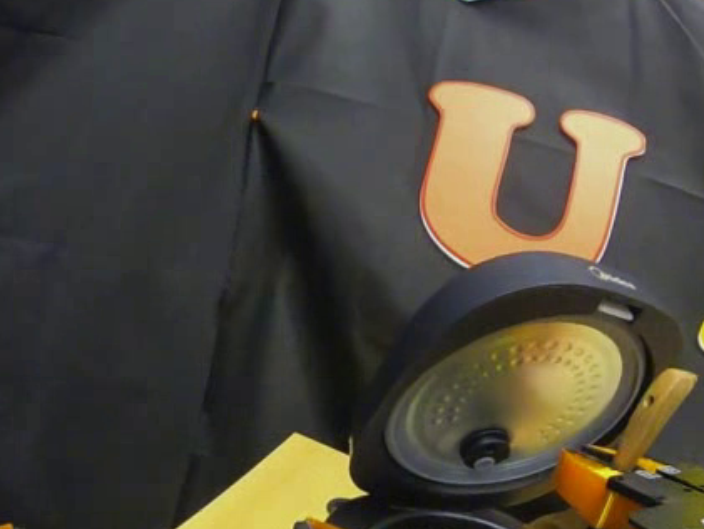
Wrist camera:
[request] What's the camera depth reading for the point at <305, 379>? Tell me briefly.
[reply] 80.9 cm.
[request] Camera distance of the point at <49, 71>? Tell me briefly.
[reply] 58.6 cm.
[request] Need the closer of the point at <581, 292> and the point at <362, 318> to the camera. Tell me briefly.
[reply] The point at <581, 292>, it seems.
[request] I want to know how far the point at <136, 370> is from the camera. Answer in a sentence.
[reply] It's about 75.2 cm away.
